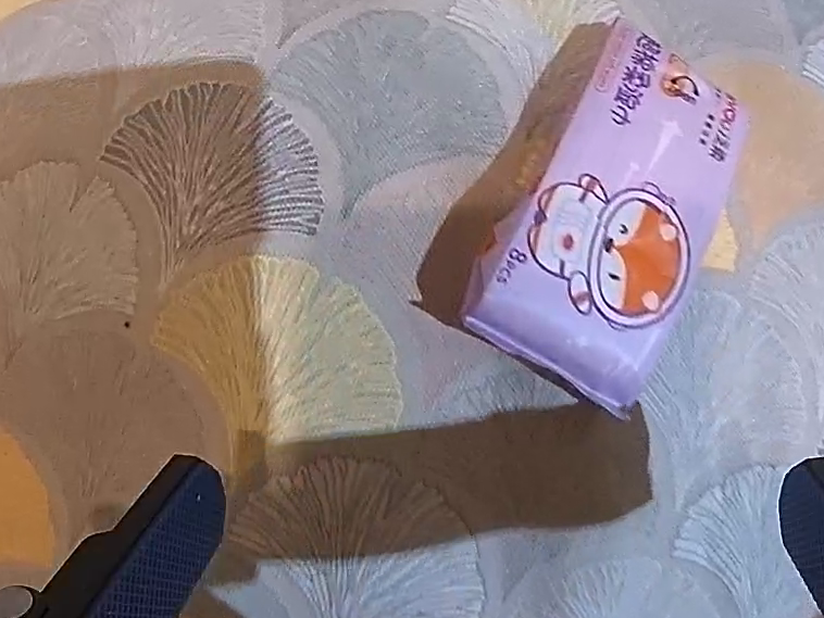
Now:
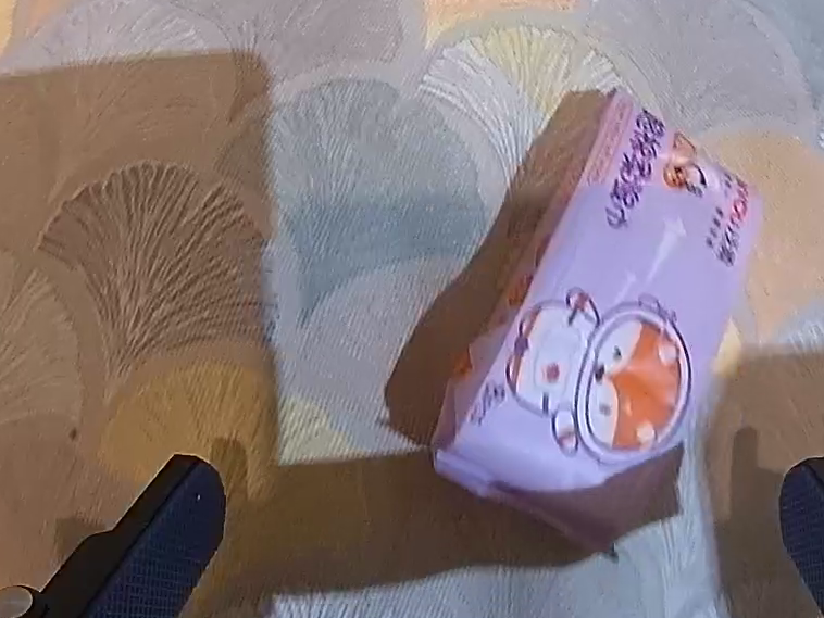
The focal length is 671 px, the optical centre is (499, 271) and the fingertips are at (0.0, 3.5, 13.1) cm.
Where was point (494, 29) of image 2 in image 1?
out of view
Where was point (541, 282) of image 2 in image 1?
[556, 166]
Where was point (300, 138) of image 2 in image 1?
[341, 59]
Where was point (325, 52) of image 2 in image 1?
out of view
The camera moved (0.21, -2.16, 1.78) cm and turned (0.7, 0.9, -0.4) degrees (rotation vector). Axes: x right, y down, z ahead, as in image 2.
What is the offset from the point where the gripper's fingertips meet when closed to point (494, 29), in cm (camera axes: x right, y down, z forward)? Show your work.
Match in image 1: out of view, so can't triangulate
Depth by eye ≈ 15.2 cm
Right of the camera ≈ -0.1 cm
Down from the camera ≈ -5.7 cm
Offset = (right, down, depth) − fingertips = (-0.1, -5.7, 15.2) − (0.0, 3.5, 13.1) = (-0.1, -9.2, 2.1) cm
Is that point where the fingertips would close? no
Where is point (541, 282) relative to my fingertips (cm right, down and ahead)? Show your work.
Match in image 1: (556, 166)
Lens distortion: small
Without the rotation = (556, 166) rotated by (-0.7, -0.9, 0.4) degrees = (546, 175)
Shift in y = 175 − 282 = -107 px
Pixels from centre = 175 − 271 = -96 px
Depth = (focal length × move down − pixels from centre × move ahead) ÷ shift = (671 × (-2.16) − (-96) × 1.78) ÷ (-107) = (-1449.36 − (-170.88)) ÷ (-107) = -1278.48 ÷ (-107) = 11.9 cm
Right of the camera = (x − centre x) × depth ÷ focal length = (541 − 499) × 11.9 ÷ 671 = 0.7 cm
Down from the camera = (y − centre y) × depth ÷ focal length = (282 − 271) × 11.9 ÷ 671 = 0.2 cm
Offset = (right, down, depth) − fingertips = (0.7, 0.2, 11.9) − (0.0, 3.5, 13.1) = (0.7, -3.3, -1.2) cm
Is that point where the fingertips would close? no
